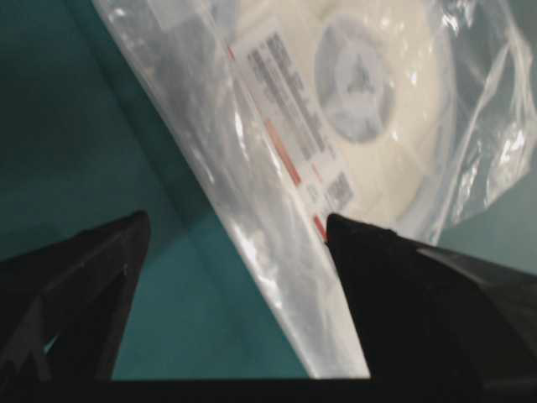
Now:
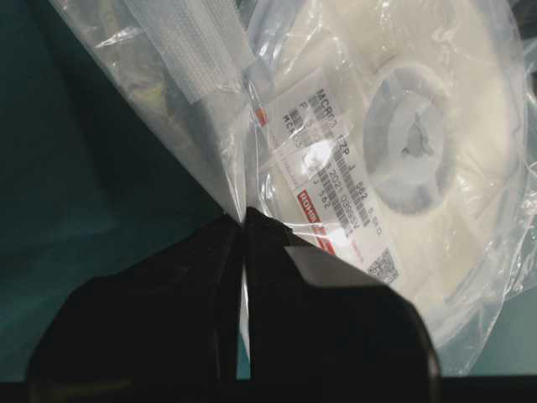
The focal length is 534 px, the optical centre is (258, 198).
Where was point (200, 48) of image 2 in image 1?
out of view
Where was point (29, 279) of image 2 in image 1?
[72, 175]
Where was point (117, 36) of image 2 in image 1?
out of view
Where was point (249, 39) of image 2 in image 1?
out of view
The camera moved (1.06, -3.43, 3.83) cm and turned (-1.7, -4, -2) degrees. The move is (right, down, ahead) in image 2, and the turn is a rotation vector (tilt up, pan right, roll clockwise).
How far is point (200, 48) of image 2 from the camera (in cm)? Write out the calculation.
Same point in image 1: out of view, so can't triangulate
Depth ≈ 15.9 cm
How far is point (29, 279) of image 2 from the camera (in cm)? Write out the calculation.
Same point in image 1: (72, 175)
Lens distortion: small
Corrected for the turn = (72, 175) rotated by (1.7, 4, 2) degrees = (114, 154)
Parallax in y = 154 − 279 = -125 px
Pixels from centre = 154 − 198 = -44 px
Depth = (focal length × move down − pixels from centre × move ahead) / parallax = (534 × (-3.43) − (-44) × 3.83) / (-125) = (-1831.62 − (-168.52)) / (-125) = -1663.1 / (-125) = 13.3 cm
